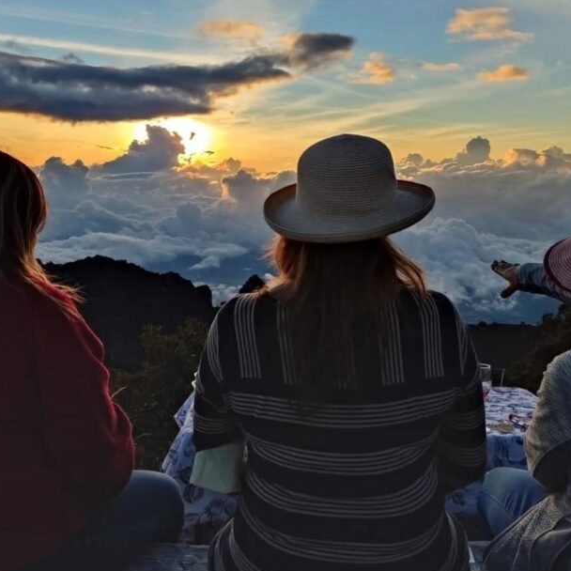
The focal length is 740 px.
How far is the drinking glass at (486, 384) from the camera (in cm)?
332.4
